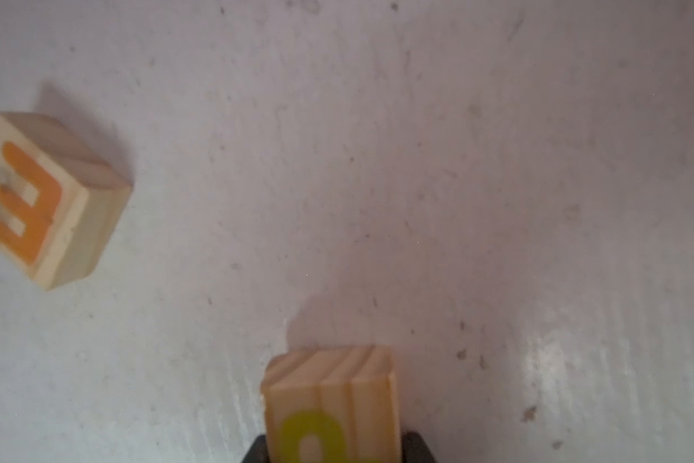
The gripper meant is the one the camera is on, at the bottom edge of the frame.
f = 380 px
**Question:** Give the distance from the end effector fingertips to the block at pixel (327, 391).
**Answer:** About 2.6 cm.

